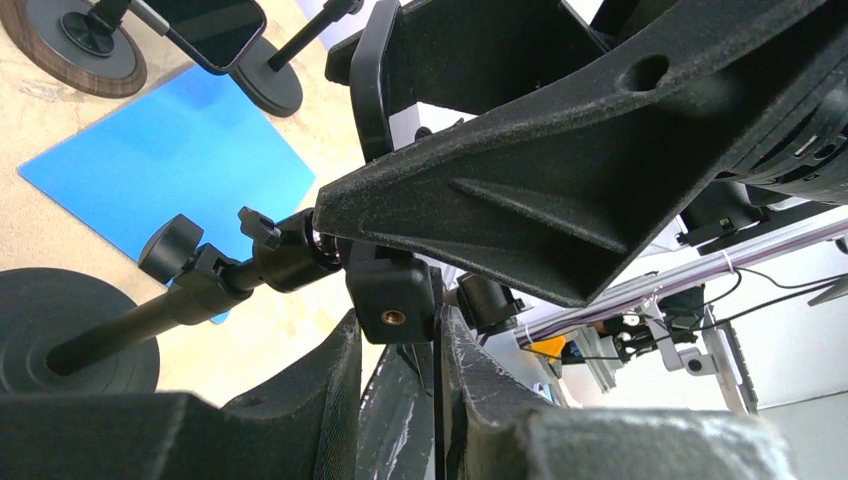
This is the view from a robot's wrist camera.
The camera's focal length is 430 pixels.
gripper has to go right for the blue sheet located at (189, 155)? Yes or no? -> no
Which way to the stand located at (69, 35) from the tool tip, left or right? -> left
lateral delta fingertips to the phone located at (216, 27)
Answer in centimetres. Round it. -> 16 centimeters to the left
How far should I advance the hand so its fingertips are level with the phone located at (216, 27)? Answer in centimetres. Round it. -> 27 centimeters
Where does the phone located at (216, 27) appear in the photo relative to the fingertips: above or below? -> above
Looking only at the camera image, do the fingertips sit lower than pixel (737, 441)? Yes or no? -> no
